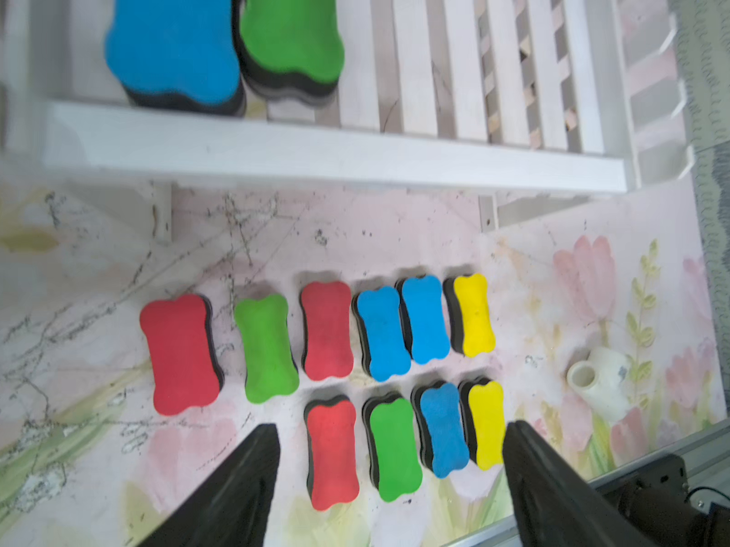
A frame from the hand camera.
Q1. how far to the blue eraser at 377,304 from the fingertips
(in inches) No need to be exact.
A1. 6

Q2. How far would my fingertips travel in a straight line to get to the green eraser at 262,316 (inches)? No need to be exact.
A2. 6

Q3. Tell the distance of the fingers tips to the red eraser at 189,377. (in inches) No need to be exact.
A3. 7

Q4. How much does the wrist need to advance for the fingertips to be even with the yellow-topped eraser at 487,395 (inches)? No need to be exact.
A4. 6

Q5. Need to know: does aligning with the yellow-topped eraser at 487,395 require a leftward move of the jaws? Reply YES or NO.
A5. NO

